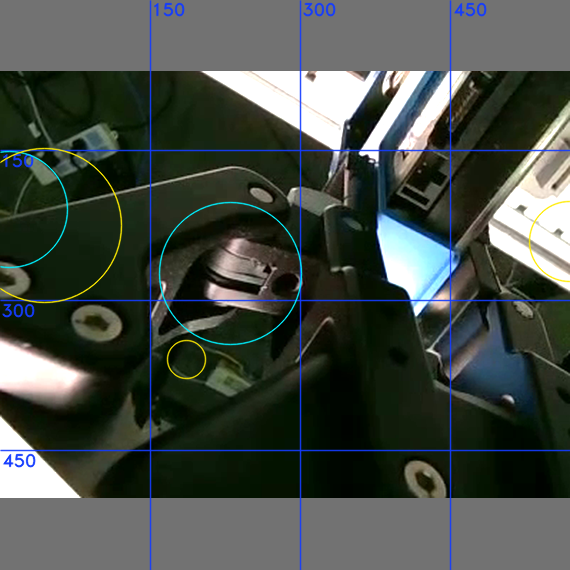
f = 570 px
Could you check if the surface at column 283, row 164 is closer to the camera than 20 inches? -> No
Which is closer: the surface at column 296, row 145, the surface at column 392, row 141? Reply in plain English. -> The surface at column 392, row 141 is in front.
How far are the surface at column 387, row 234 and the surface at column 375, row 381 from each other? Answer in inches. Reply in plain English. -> approx 2.6 inches
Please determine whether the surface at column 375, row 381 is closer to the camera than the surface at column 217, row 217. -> Yes
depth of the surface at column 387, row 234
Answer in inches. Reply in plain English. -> The camera is 5.4 inches from the surface at column 387, row 234.
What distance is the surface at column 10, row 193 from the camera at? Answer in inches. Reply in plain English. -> Looks like 57.1 inches.
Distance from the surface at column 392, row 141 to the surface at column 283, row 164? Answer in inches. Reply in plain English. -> Looks like 46.6 inches.
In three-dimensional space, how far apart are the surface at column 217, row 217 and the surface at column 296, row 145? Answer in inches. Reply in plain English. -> About 48.1 inches.
